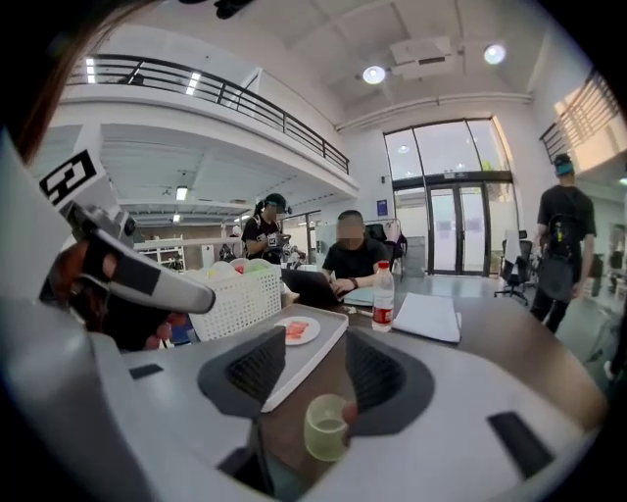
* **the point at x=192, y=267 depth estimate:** 4.69 meters
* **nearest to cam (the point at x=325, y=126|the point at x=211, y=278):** The point at x=211, y=278
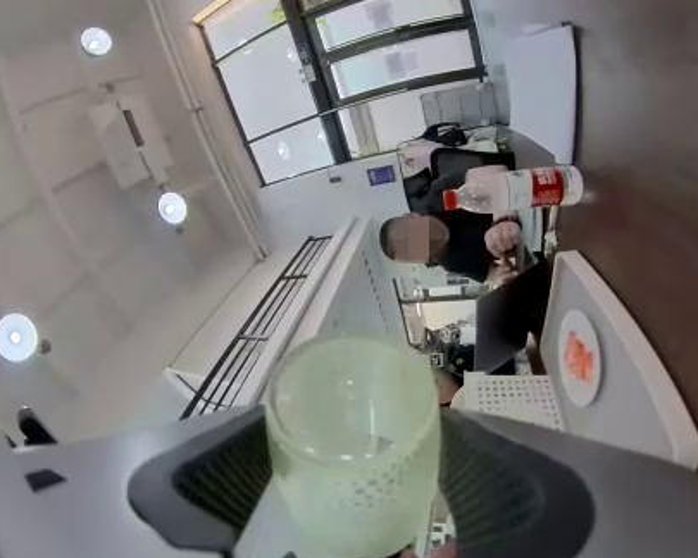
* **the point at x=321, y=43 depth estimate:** 3.12 meters
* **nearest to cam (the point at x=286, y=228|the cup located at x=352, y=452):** The cup located at x=352, y=452
